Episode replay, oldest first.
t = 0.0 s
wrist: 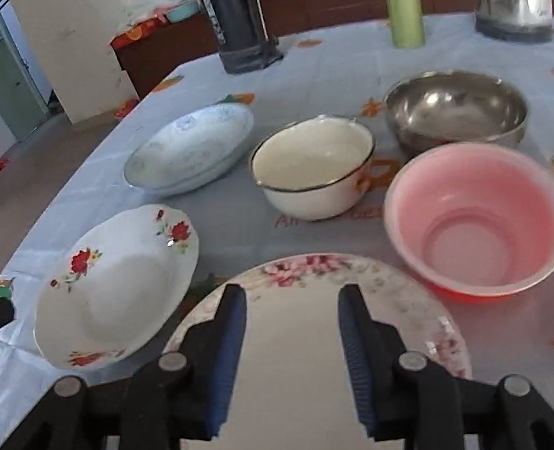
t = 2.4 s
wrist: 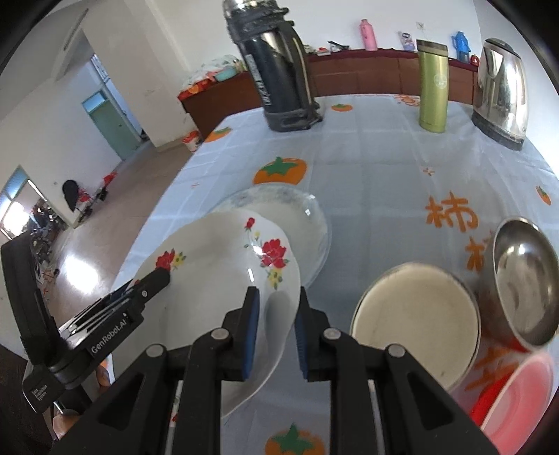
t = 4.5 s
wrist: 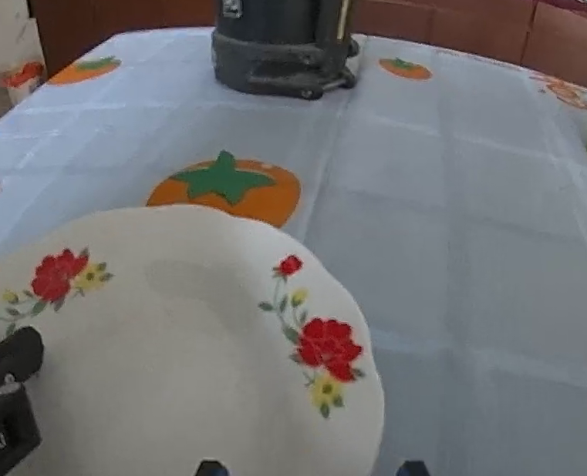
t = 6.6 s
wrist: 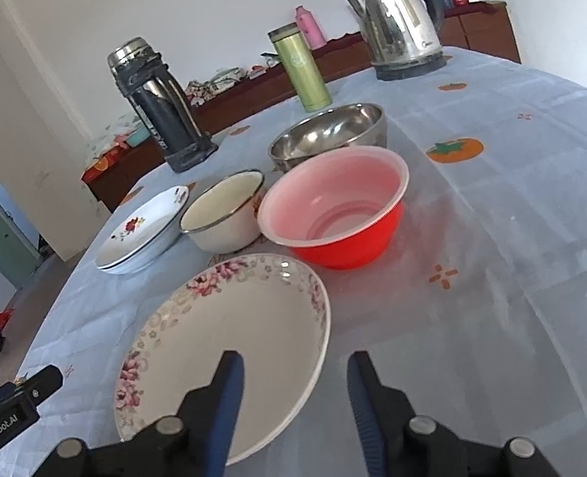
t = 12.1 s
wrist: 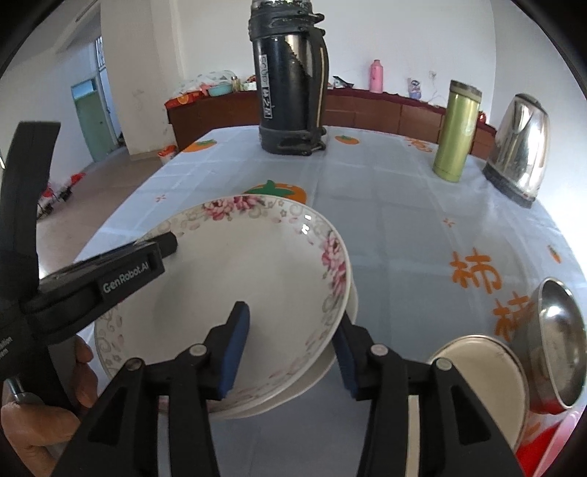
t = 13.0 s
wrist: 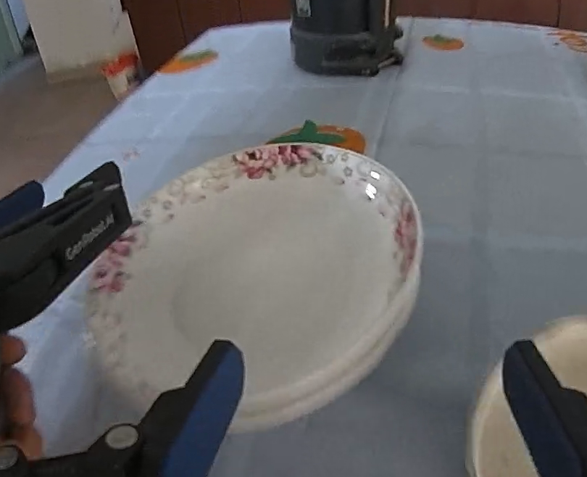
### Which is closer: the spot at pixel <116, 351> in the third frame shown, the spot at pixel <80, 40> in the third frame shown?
The spot at pixel <116, 351> in the third frame shown, by the look of it.

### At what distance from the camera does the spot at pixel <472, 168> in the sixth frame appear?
30.6 cm from the camera.

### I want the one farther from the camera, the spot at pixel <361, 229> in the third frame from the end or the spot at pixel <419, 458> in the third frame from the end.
The spot at pixel <361, 229> in the third frame from the end is farther.

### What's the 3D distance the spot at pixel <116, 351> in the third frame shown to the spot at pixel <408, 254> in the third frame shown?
Straight line: 14.9 cm.

